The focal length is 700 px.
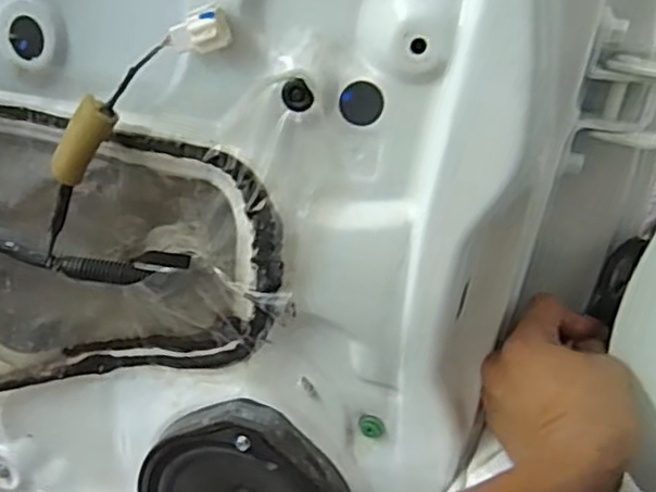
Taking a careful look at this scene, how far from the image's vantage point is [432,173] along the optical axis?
0.40 meters

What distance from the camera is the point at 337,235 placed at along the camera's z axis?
1.392 feet

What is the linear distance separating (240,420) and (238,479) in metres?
0.07

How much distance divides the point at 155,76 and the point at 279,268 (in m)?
0.14

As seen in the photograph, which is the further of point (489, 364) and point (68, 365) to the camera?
point (68, 365)

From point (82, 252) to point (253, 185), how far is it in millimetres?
174

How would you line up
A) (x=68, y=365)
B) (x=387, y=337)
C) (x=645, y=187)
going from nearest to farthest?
(x=387, y=337)
(x=645, y=187)
(x=68, y=365)

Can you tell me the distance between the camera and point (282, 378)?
47.8cm

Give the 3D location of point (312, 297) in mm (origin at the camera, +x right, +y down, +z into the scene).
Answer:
(-12, 33, 445)

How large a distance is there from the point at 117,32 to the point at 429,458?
34.7 cm

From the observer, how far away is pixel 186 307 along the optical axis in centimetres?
48.9

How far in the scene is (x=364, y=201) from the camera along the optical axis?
420mm

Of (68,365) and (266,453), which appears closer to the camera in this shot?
(266,453)

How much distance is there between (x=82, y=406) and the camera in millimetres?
608

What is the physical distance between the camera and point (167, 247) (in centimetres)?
48.1

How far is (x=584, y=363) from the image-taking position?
0.45 metres

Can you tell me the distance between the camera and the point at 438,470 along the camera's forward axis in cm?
48.3

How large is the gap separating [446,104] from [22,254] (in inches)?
12.35

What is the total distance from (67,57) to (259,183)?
16.2 centimetres

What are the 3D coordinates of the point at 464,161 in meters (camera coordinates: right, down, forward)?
(0.068, -0.044, 0.391)

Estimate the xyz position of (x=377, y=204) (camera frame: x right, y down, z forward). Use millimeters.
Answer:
(25, -23, 419)

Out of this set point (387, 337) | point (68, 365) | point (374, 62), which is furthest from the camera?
point (68, 365)

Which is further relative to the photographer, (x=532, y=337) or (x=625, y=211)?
(x=625, y=211)
